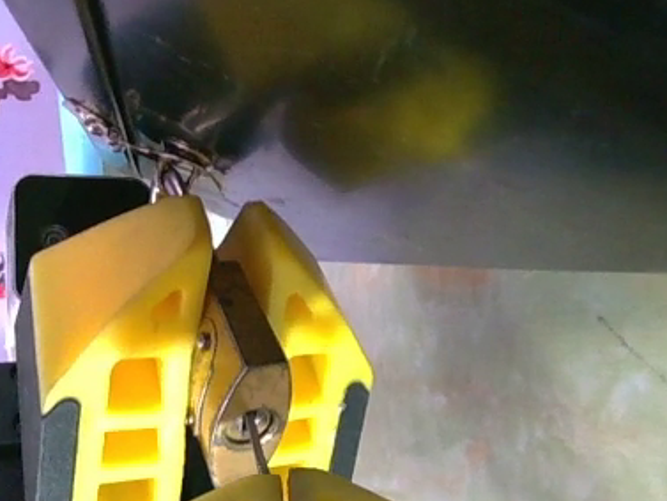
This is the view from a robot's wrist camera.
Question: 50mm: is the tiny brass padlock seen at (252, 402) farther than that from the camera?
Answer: yes

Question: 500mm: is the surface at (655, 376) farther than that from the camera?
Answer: no

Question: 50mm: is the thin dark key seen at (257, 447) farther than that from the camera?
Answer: yes

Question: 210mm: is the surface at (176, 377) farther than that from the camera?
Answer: no

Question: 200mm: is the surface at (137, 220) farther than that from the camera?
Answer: no

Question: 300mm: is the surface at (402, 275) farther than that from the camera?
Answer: yes

